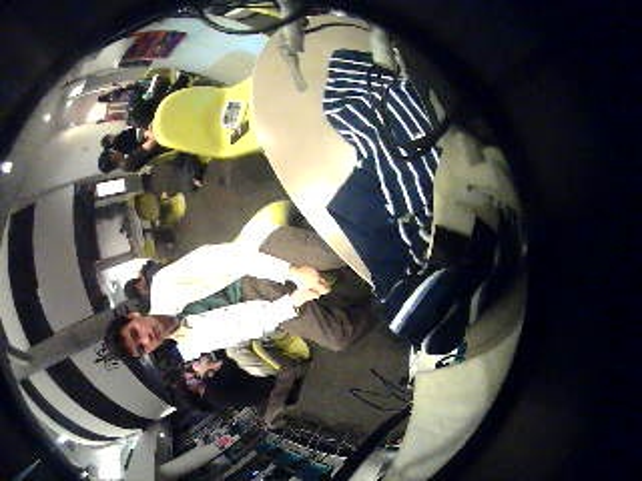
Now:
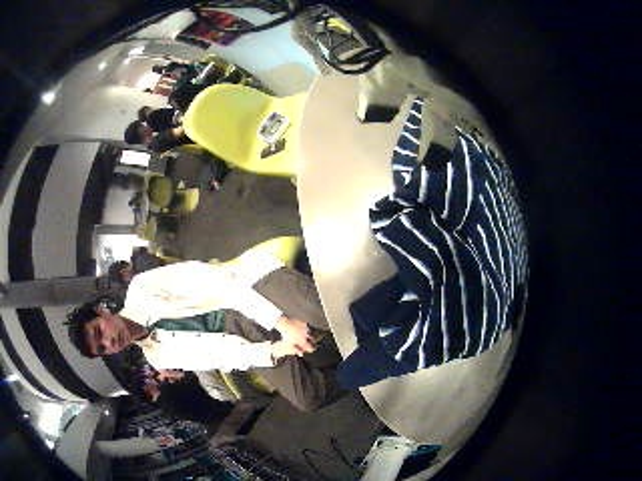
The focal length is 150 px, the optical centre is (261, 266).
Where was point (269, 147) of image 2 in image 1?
[236, 132]
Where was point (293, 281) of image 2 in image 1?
[293, 235]
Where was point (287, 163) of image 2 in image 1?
[255, 139]
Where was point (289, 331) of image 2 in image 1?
[301, 278]
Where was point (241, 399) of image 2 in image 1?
[280, 369]
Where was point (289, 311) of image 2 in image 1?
[297, 262]
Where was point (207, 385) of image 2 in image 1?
[246, 366]
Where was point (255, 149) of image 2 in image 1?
[224, 137]
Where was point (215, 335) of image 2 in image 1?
[239, 305]
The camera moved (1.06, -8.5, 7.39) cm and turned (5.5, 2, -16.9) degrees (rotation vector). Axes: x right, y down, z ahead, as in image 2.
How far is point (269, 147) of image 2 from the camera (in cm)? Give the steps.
Match in image 1: (236, 132)
Lens distortion: too large to triangulate
Depth by eye ≈ 62.3 cm
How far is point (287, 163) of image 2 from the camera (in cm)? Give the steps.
Match in image 1: (255, 139)
Lens distortion: too large to triangulate
Depth by eye ≈ 56.3 cm
